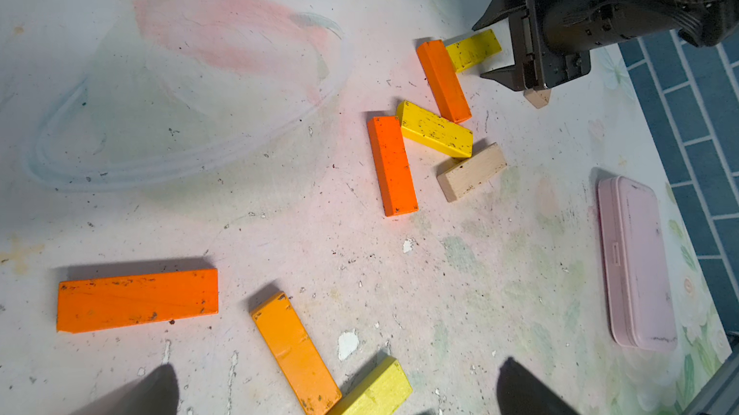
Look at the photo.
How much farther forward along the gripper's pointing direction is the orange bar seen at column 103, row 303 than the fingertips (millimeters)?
85

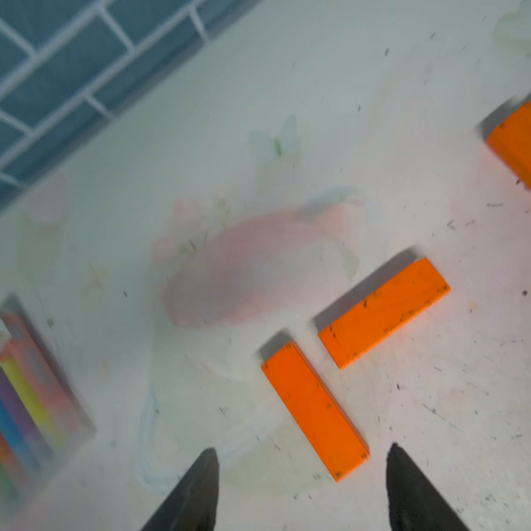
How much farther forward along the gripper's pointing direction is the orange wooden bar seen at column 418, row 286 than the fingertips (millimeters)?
113

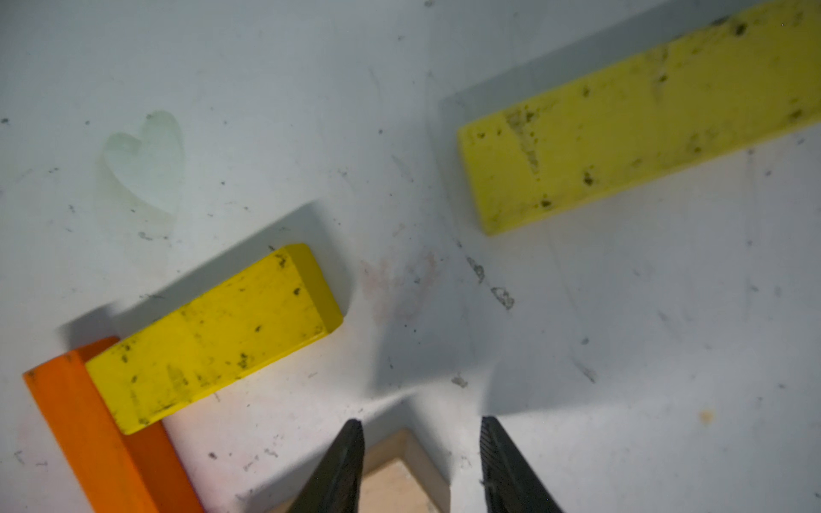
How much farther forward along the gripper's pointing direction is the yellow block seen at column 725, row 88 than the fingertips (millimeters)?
21

